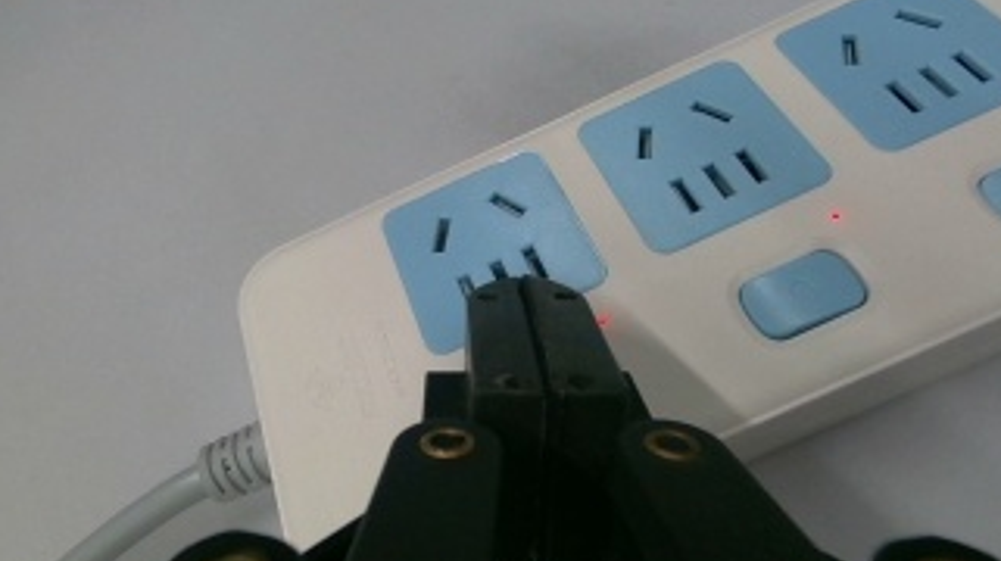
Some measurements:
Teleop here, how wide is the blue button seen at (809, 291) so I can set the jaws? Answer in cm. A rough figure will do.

I'd say 1 cm.

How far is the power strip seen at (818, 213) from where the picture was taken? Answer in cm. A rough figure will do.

Depth: 11 cm.

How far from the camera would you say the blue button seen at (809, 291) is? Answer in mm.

It's roughly 107 mm from the lens.

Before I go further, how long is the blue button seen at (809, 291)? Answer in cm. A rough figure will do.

About 2 cm.

